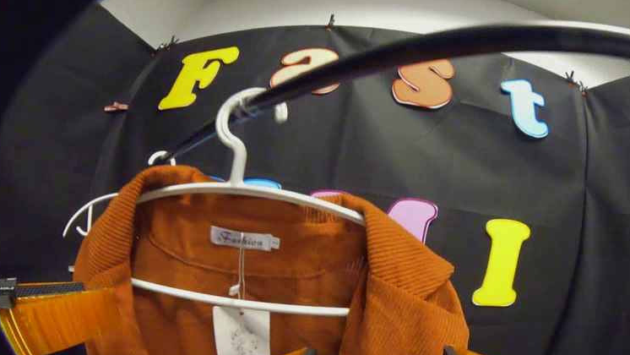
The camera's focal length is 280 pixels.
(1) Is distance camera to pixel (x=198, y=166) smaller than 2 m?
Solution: yep
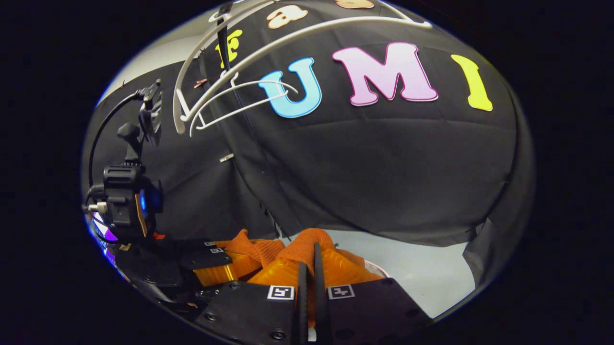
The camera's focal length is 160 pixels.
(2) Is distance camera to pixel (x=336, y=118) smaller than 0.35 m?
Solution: nope
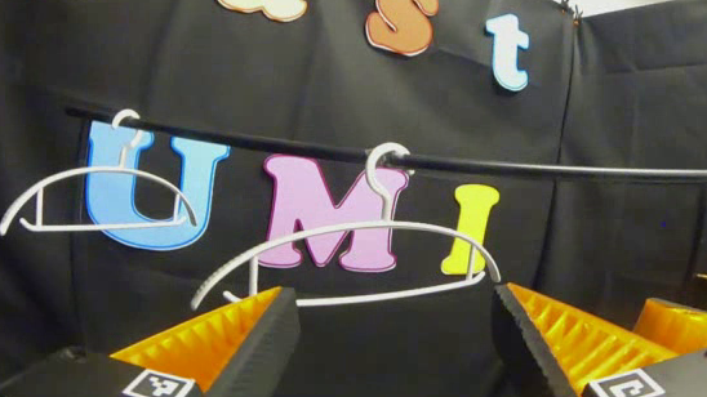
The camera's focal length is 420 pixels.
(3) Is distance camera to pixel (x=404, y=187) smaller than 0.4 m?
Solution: nope
